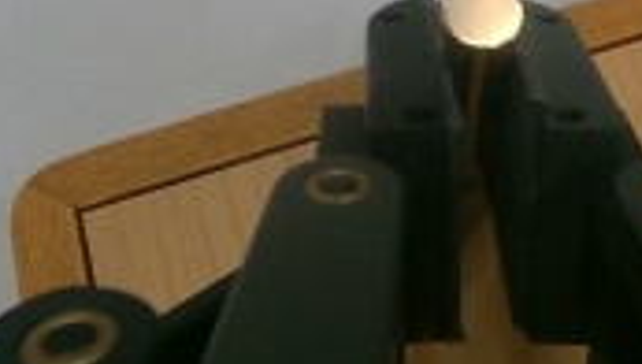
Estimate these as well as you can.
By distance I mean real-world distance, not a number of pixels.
How far from pixel <254, 358> is pixel <35, 195>? Round it.
7 centimeters.

Give the depth of pixel <254, 358> relative to the camera. Round it.
6 centimeters.

Distance of pixel <321, 295> from the lens? Round it.
6 centimeters.

